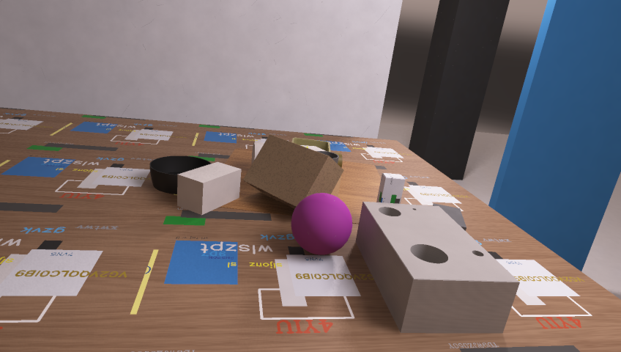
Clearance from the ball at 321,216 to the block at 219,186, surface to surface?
about 115 millimeters
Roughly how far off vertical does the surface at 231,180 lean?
about 0°
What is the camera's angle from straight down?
about 71°
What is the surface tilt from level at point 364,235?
about 90°
